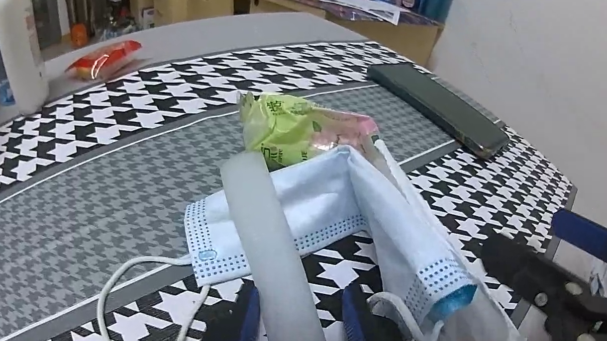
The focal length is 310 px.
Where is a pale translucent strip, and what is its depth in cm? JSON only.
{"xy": [272, 245], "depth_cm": 12.8}
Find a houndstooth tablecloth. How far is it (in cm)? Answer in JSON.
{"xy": [49, 175], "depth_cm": 15.6}
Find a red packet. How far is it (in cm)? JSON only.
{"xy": [103, 58], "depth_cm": 23.2}
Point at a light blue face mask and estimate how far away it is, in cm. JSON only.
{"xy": [327, 204], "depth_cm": 14.5}
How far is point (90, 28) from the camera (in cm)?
220.2
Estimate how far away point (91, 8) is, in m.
2.03
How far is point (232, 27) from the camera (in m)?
0.38
